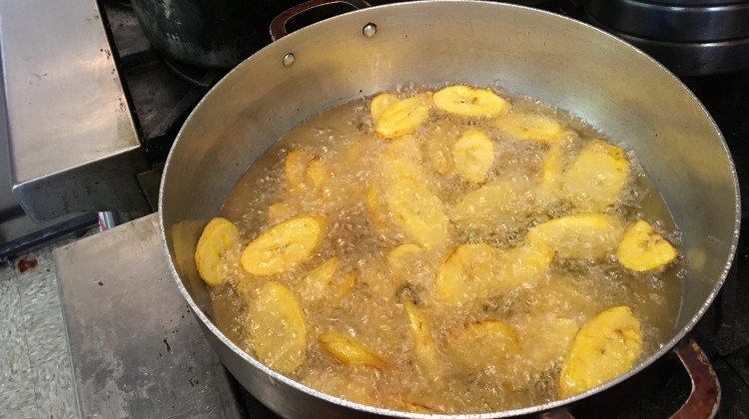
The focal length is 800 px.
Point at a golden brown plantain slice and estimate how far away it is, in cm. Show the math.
Pixel: (578, 235)
Edge pixels: (527, 236), (621, 234)
Size in pixels = √((621 - 527)² + (236 - 234)²) = 94 px
Physical size ≈ 8.0 cm
Depth = focal length · physical size / size in pixels = 800 · 8.0 / 94 = 68.1 cm
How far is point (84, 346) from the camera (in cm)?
64.6
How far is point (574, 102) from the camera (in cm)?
82.0
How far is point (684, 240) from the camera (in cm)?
70.1
